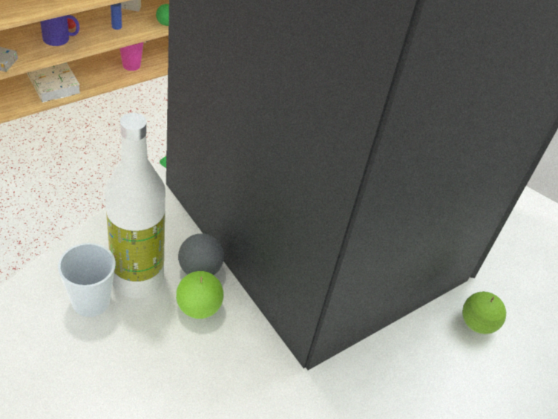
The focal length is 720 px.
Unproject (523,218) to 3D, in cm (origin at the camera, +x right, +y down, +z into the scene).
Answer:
(42.0, 1.5, 123.4)

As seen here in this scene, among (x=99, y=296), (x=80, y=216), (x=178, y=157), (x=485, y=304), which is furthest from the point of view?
(x=80, y=216)

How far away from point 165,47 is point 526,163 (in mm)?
1745

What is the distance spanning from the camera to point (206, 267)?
101.8 centimetres

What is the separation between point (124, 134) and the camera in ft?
2.713

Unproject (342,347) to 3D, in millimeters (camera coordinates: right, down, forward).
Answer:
(88, 192, 998)

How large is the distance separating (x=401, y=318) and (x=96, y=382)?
44.3 cm

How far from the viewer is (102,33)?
2193mm

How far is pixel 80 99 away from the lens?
2218 millimetres

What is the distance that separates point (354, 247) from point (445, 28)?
28.0 cm

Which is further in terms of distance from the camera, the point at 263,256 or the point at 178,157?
the point at 178,157

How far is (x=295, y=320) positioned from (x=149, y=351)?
20.4 cm

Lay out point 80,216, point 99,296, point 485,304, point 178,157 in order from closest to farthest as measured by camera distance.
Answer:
point 99,296 → point 485,304 → point 178,157 → point 80,216

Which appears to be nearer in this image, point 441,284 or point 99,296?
point 99,296

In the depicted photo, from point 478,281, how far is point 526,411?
21.8 cm

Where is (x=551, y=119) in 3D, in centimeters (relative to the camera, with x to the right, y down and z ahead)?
(33.1, -10.9, 87.3)

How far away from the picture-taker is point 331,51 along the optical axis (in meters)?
0.676

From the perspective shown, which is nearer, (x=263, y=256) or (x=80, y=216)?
(x=263, y=256)

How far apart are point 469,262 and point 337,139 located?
17.33 inches

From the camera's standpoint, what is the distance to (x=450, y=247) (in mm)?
976

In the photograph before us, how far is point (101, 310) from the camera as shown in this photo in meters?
0.990

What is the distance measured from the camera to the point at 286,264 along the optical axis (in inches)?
35.94

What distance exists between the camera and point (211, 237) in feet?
3.409
